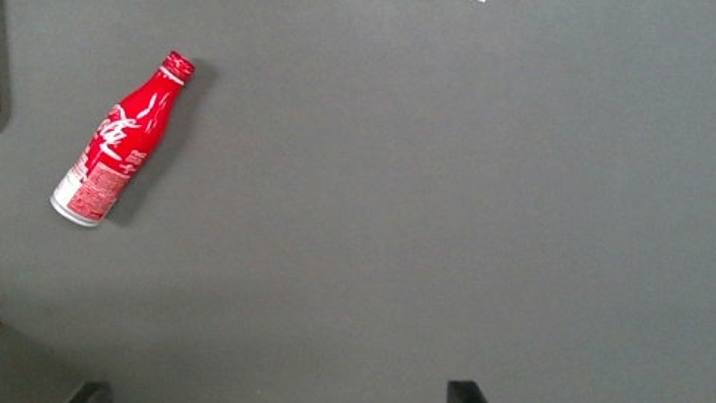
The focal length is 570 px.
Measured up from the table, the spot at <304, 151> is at 0mm.
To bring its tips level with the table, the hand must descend 427mm.
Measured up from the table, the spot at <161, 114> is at 38mm.
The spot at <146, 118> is 46mm above the table.
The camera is 574mm above the table.
